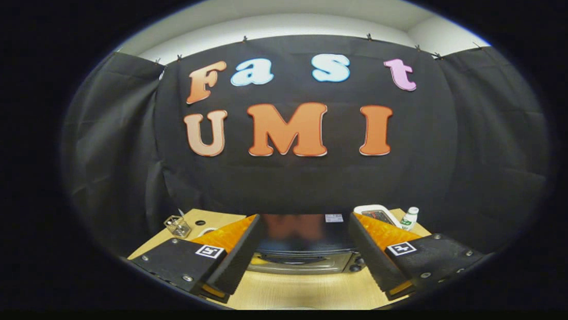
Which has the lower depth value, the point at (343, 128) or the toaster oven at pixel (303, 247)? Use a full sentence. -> Of the point at (343, 128) and the toaster oven at pixel (303, 247), the lower depth value goes to the toaster oven at pixel (303, 247).
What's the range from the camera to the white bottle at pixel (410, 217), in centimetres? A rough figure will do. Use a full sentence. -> From the look of it, the white bottle at pixel (410, 217) is 50 cm from the camera.
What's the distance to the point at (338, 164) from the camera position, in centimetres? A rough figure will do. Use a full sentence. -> The z-distance from the camera to the point at (338, 164) is 88 cm.
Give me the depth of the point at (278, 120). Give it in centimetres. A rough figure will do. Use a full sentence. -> From the look of it, the point at (278, 120) is 88 cm from the camera.
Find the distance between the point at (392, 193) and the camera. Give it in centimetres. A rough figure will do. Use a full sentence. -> From the viewpoint of this photo, the point at (392, 193) is 86 cm away.
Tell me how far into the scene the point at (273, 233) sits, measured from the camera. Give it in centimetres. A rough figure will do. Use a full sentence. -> In this image, the depth of the point at (273, 233) is roughly 48 cm.
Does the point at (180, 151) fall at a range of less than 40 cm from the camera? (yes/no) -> No.
